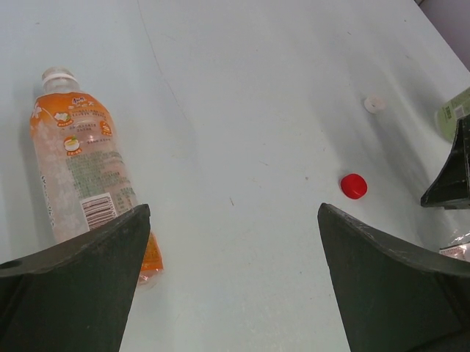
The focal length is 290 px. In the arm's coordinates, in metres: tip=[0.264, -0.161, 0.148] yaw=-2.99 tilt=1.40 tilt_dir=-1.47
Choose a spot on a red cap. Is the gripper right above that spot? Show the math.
Red cap: pixel (353, 183)
Where the gripper would land: (191, 268)
Offset right in the image: about 0.193 m
Offset up in the image: about 0.111 m
Image right, in the arm's axes = (cos(yaw), sin(yaw)) = (cos(-2.99), sin(-2.99)) = (-0.989, -0.151)
Image up, in the arm's axes = (-sin(yaw), cos(yaw)) = (0.151, -0.989)
Move = offset right * image right + offset up * image up = 0.193 * (-0.989, -0.151) + 0.111 * (0.151, -0.989) = (-0.174, -0.139) m
New position = tip + move = (0.264, -0.161) + (-0.174, -0.139) = (0.090, -0.300) m
Length of the move = sqrt((-0.174)^2 + (-0.139)^2) = 0.223 m
Lined up (within 0.02 m)? 0.223 >= 0.02, so no
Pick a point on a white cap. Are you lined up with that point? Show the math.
White cap: pixel (54, 72)
Where the gripper would land: (191, 268)
Offset right in the image: about -0.148 m
Offset up in the image: about 0.160 m
Image right, in the arm's axes = (cos(yaw), sin(yaw)) = (cos(-2.99), sin(-2.99)) = (-0.989, -0.151)
Image up, in the arm's axes = (-sin(yaw), cos(yaw)) = (0.151, -0.989)
Move = offset right * image right + offset up * image up = -0.148 * (-0.989, -0.151) + 0.160 * (0.151, -0.989) = (0.171, -0.136) m
New position = tip + move = (0.264, -0.161) + (0.171, -0.136) = (0.435, -0.297) m
Length of the move = sqrt(0.171^2 + (-0.136)^2) = 0.218 m
Lined up (within 0.02 m)? 0.218 >= 0.02, so no
